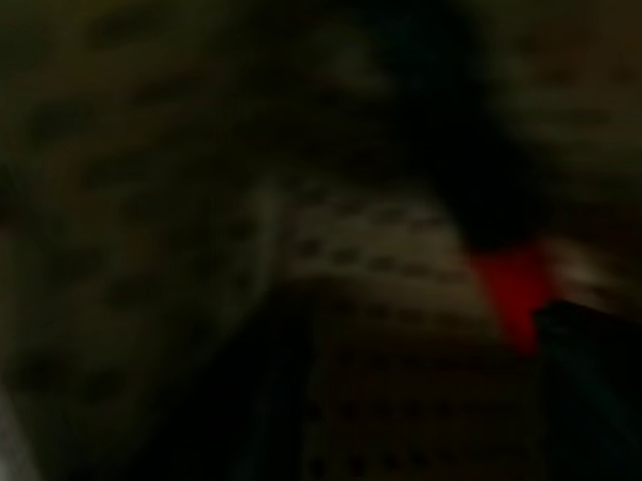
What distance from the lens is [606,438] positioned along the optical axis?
6.8 cm

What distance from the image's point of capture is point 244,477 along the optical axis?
0.204 feet

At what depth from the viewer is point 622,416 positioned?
0.066 metres

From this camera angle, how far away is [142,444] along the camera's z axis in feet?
0.220
